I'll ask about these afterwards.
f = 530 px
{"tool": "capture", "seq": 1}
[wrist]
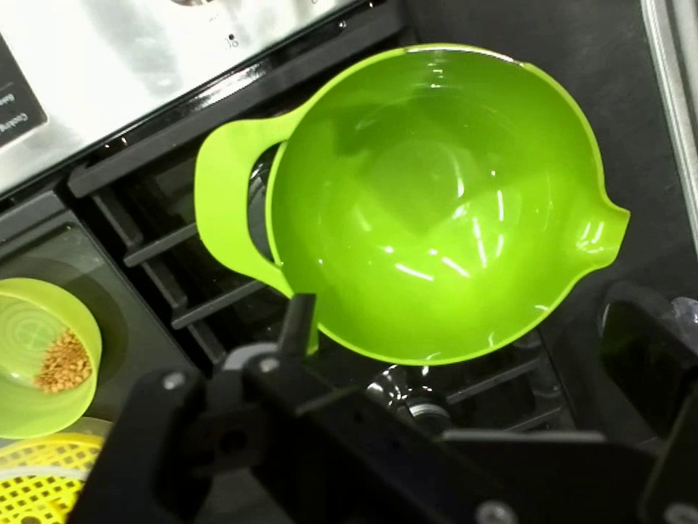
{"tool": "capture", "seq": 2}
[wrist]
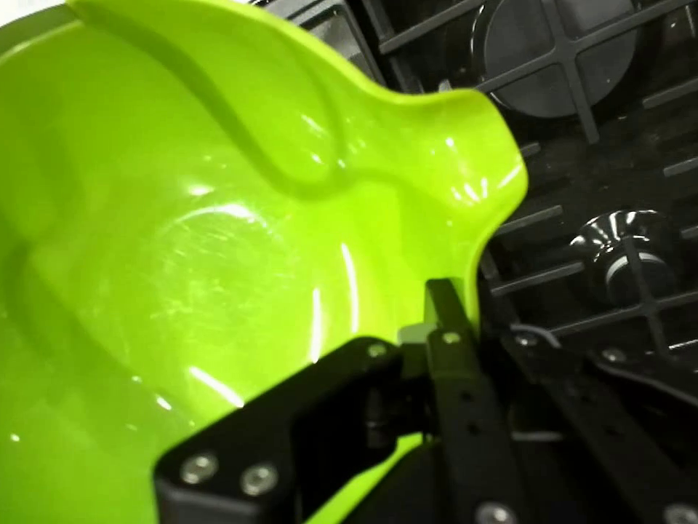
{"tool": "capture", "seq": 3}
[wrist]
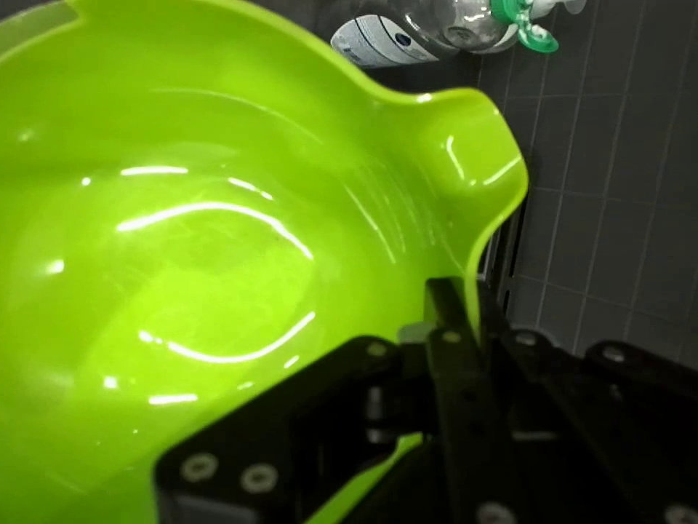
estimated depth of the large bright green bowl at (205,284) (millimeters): 228
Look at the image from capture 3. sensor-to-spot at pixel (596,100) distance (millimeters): 511
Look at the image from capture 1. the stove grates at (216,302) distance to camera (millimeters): 424
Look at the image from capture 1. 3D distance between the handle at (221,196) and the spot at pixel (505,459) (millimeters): 239
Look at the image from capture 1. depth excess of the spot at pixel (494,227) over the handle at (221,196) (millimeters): 63
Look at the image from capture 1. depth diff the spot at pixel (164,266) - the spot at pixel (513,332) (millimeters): 90
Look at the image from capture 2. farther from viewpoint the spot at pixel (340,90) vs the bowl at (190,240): bowl at (190,240)
